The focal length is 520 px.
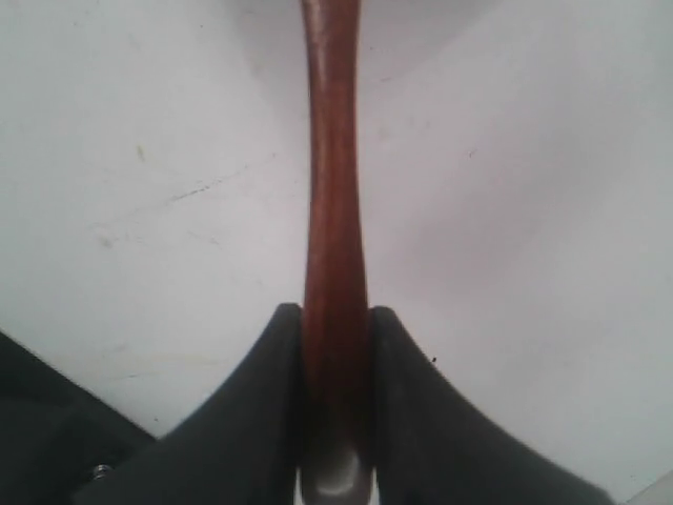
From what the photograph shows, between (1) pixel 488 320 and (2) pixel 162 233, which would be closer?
(2) pixel 162 233

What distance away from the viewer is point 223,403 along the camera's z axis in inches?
3.10

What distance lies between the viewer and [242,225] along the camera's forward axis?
8.67 inches

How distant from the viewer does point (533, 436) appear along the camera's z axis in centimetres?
31.6

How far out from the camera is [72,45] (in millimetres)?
182

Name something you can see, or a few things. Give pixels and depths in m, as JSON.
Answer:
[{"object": "spoon handle", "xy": [333, 158], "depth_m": 0.100}]

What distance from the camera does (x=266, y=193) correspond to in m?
0.22

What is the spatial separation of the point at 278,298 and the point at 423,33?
13.0 cm

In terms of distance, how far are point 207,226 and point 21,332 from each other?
86 mm

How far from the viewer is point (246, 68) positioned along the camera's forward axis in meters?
0.20

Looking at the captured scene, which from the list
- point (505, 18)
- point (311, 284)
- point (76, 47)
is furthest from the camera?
point (505, 18)

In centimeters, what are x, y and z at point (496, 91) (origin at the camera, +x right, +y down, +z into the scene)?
(7.1, -6.1, 23.0)

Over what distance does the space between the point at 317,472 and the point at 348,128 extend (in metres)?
0.07

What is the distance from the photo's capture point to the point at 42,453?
8.42 inches

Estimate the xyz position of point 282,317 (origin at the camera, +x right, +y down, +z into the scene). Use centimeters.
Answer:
(-1.1, 1.9, 11.0)

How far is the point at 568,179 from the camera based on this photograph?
0.842 ft

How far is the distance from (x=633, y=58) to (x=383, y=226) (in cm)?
14.0

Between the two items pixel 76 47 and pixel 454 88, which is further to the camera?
pixel 454 88
